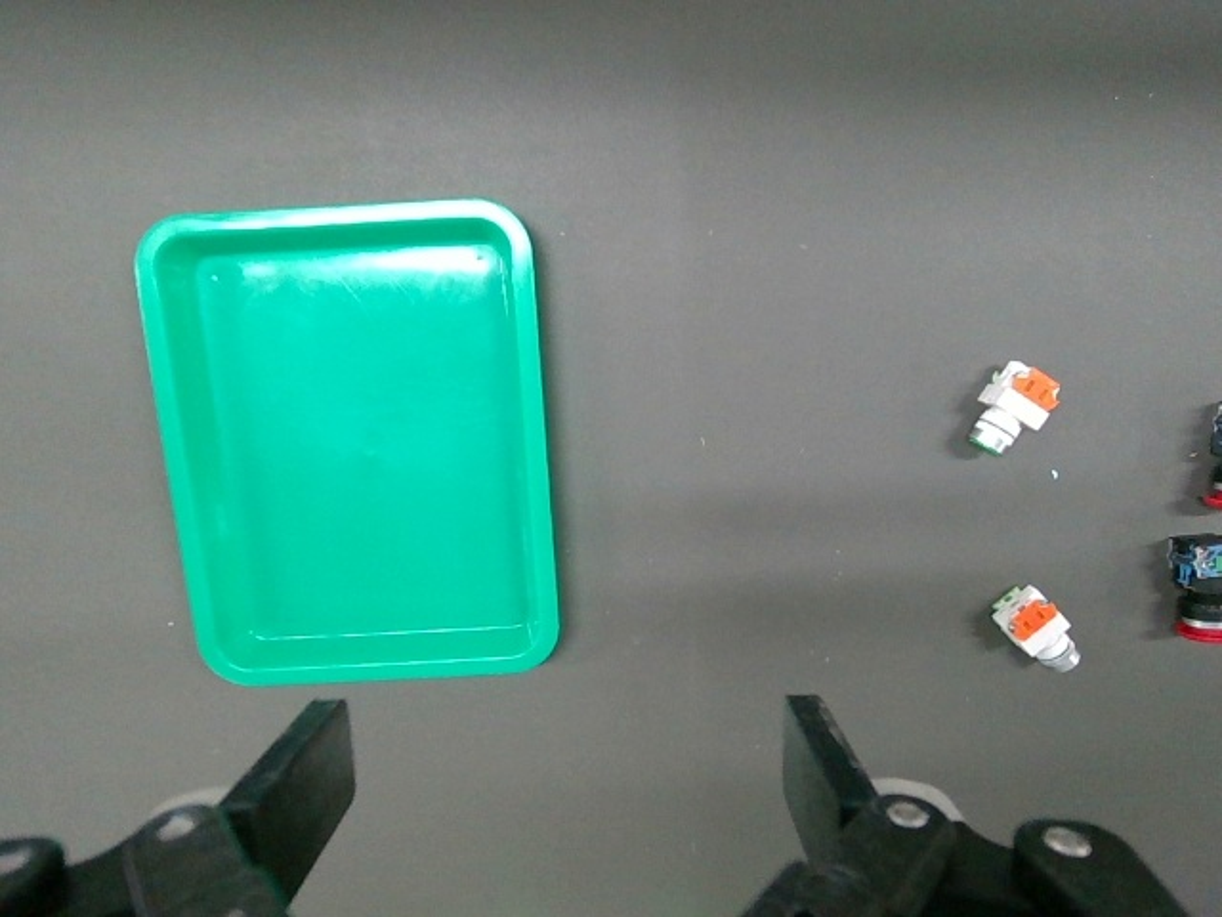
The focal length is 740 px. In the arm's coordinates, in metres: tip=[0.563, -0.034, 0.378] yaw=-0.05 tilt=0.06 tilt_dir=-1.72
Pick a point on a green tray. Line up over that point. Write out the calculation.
Green tray: pixel (346, 352)
Going straight down, the gripper lands at: (606, 475)
Error right in the image ≈ -0.182 m
Error up in the image ≈ 0.093 m
Image right, in the arm's axes = (cos(yaw), sin(yaw)) = (cos(-0.05), sin(-0.05)) = (0.999, -0.050)
Image up, in the arm's axes = (-sin(yaw), cos(yaw)) = (0.050, 0.999)
Move = error right · image right + error up · image up = -0.182 · (0.999, -0.050) + 0.093 · (0.050, 0.999) = (-0.177, 0.102) m
Target = tip + move = (0.563, -0.034) + (-0.177, 0.102) = (0.386, 0.068) m
Length of the move = √((-0.177)² + 0.102²) = 0.204 m
Lined up already (within 0.02 m)? 0.204 ≥ 0.02, so no
